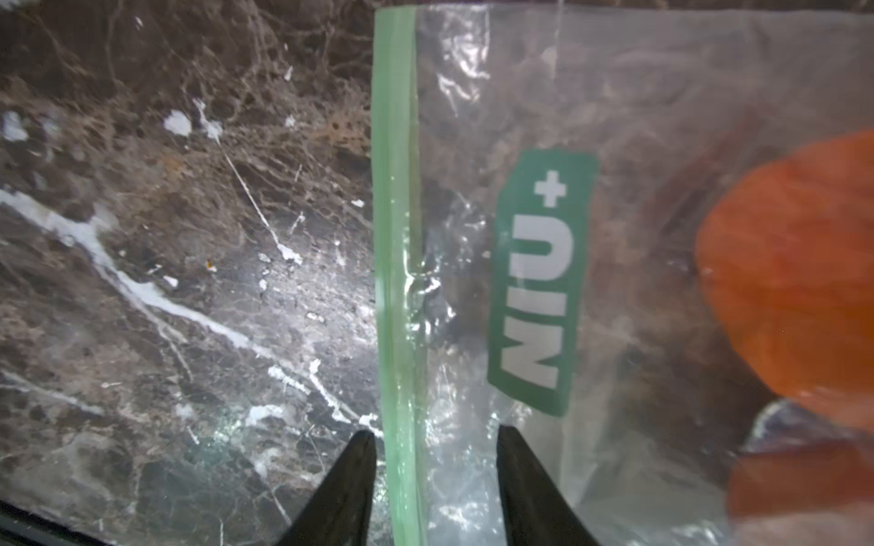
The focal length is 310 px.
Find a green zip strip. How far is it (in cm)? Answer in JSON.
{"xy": [393, 378], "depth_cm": 13.0}
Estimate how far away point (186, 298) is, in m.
0.126
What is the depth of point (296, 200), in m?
0.114
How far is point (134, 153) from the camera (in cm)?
11.2
